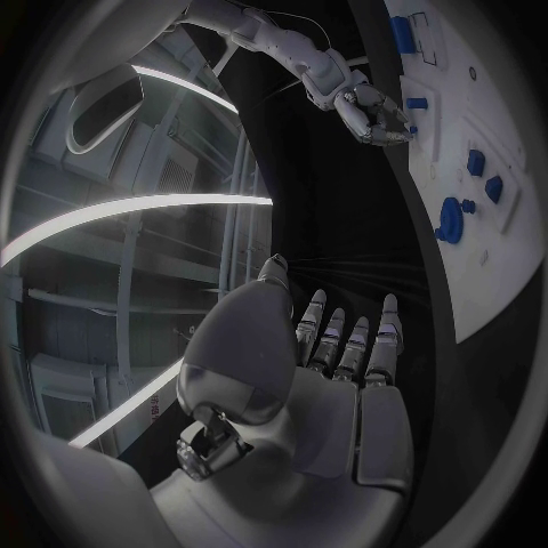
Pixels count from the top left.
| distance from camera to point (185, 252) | 2.12 m |
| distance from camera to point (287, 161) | 1.37 m |
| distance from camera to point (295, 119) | 1.05 m |
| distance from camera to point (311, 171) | 1.32 m |
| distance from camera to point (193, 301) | 2.24 m |
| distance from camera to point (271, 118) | 1.12 m |
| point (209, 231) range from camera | 2.41 m |
